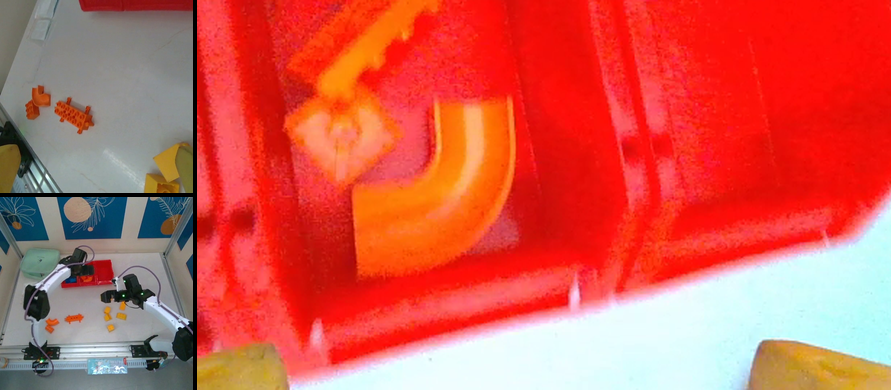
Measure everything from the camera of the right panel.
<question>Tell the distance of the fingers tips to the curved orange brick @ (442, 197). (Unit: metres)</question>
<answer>0.129 m.</answer>
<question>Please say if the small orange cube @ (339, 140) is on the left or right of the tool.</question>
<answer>Left.</answer>
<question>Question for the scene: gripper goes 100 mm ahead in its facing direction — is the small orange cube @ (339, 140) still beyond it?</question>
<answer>Yes.</answer>
